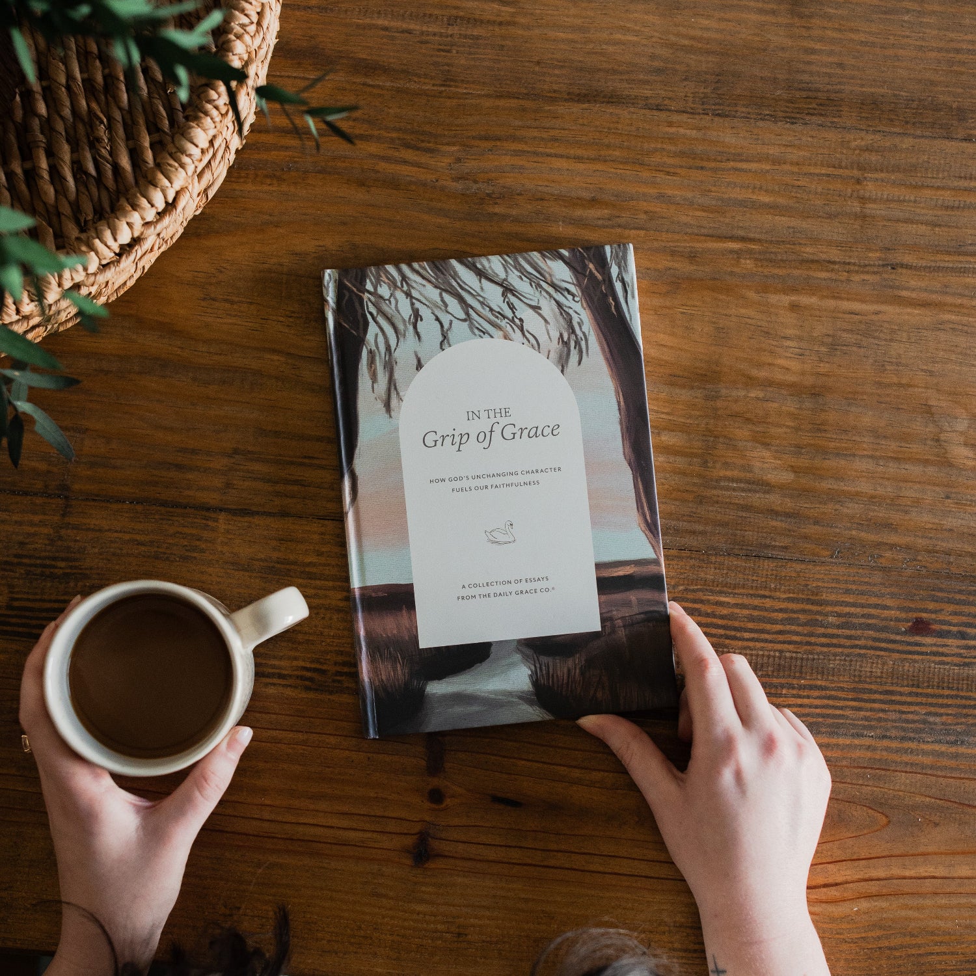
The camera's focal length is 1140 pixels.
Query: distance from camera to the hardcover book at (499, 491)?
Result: Looks like 54.1 cm.
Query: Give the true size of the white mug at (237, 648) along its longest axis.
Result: It's about 12.2 cm long.
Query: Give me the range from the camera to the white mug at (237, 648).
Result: Around 49.8 cm.
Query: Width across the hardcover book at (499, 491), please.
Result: About 14.5 cm across.
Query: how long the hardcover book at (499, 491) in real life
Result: It measures roughly 22.0 cm.
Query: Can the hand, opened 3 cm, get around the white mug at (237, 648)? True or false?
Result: False.
